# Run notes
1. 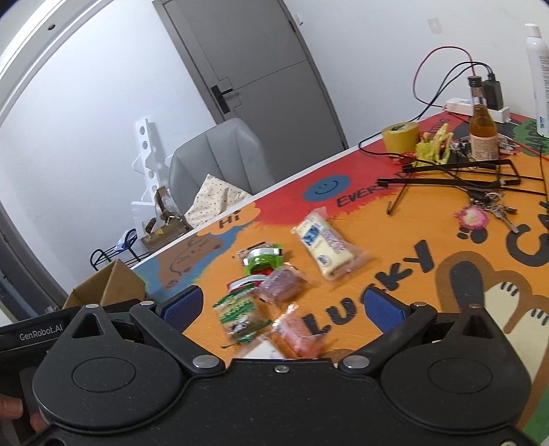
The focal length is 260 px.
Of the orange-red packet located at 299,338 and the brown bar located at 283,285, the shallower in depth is the orange-red packet.
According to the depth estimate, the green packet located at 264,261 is 34.5 cm from the camera.
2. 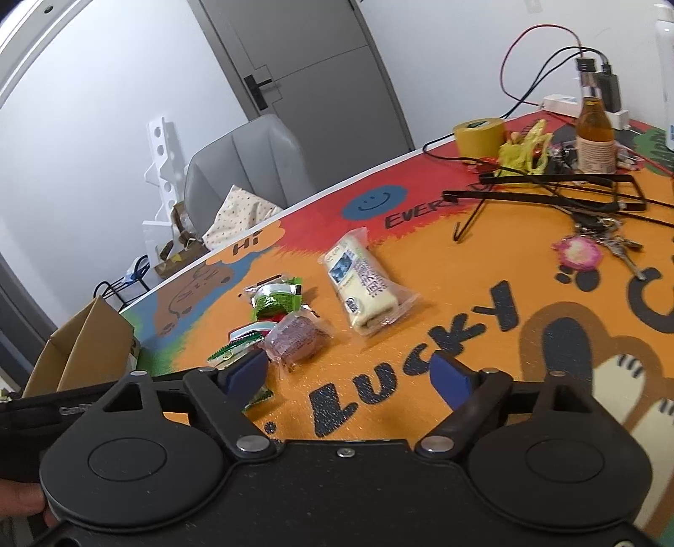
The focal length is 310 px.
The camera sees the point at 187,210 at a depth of 100.0 cm.
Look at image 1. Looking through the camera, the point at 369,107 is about 130.8 cm away.
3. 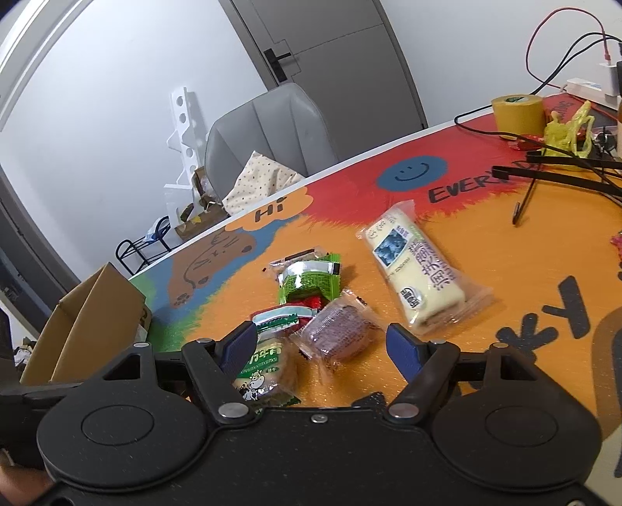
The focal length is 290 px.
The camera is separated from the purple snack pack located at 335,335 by 18.5 cm.
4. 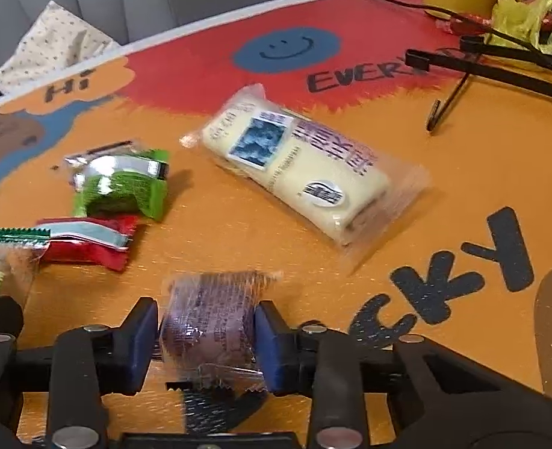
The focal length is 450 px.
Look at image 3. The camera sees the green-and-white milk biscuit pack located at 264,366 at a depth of 18.9 cm.
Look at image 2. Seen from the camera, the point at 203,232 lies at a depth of 102.7 cm.
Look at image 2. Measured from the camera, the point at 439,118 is 134.6 cm away.
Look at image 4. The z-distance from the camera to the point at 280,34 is 40.1 cm.
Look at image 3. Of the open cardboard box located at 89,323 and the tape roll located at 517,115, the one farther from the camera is the tape roll.
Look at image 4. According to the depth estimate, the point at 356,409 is 6.9 cm from the camera.
